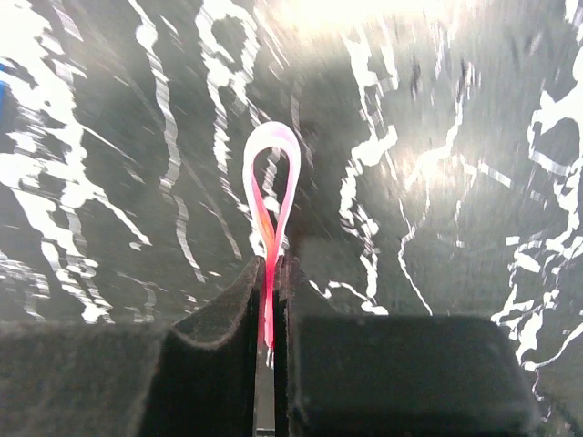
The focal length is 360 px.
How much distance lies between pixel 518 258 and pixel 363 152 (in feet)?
0.327

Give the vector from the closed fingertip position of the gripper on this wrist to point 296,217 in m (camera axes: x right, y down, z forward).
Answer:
(0.010, -0.019, 0.043)

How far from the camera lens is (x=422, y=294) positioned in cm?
20.1

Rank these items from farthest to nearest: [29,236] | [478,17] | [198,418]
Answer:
[29,236] → [478,17] → [198,418]

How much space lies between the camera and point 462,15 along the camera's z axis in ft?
0.483

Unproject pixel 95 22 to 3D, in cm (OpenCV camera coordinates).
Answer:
(-9.2, -9.4, 16.6)

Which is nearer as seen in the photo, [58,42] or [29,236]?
[58,42]

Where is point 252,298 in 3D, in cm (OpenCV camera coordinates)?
(-1.1, 2.1, 9.7)

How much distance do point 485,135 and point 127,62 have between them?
0.173m

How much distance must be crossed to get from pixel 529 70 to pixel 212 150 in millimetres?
149

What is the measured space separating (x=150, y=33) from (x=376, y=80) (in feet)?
0.350

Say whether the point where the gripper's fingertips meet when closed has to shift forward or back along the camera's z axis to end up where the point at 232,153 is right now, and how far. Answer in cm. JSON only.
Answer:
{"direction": "forward", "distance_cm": 3.4}

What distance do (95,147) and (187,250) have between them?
7.4 cm

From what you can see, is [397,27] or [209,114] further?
[209,114]

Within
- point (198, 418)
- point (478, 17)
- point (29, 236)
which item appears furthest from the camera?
point (29, 236)

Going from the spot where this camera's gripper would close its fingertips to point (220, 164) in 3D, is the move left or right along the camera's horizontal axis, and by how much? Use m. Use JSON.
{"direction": "left", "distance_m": 0.029}

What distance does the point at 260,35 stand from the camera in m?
0.160

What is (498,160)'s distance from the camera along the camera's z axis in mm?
168

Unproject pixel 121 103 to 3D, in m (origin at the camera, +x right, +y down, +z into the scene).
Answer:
(-0.086, -0.060, 0.180)

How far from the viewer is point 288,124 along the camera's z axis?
0.174 m

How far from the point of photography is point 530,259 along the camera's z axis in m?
0.185

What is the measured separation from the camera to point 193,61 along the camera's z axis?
6.59 inches

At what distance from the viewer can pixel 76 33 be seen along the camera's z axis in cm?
16.9

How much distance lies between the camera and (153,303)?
228 millimetres

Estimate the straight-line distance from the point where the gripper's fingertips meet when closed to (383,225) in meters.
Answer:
0.070

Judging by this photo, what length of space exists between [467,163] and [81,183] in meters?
0.205

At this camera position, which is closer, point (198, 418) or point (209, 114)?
point (198, 418)
